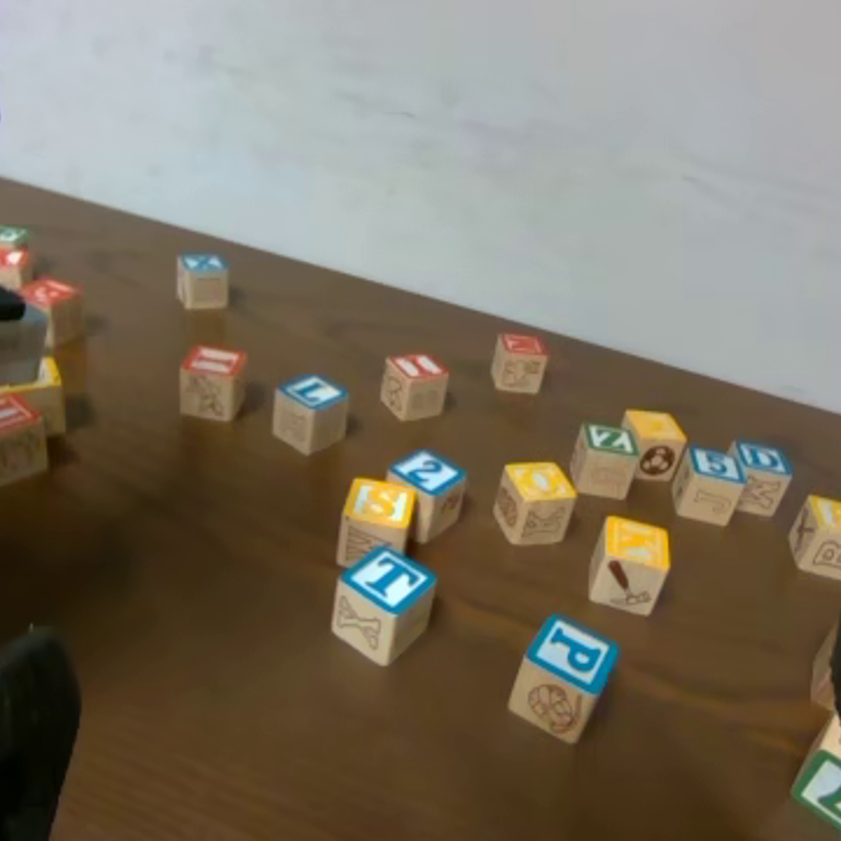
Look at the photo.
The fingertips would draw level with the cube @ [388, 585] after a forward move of 6.9in.
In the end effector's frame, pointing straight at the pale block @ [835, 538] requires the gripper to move down.
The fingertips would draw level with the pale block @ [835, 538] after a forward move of 10.6in.
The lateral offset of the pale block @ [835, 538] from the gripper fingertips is 8.0in right.
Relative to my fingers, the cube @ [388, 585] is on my left.
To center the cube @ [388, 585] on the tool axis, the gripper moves 1.0in left and 4.5in down.
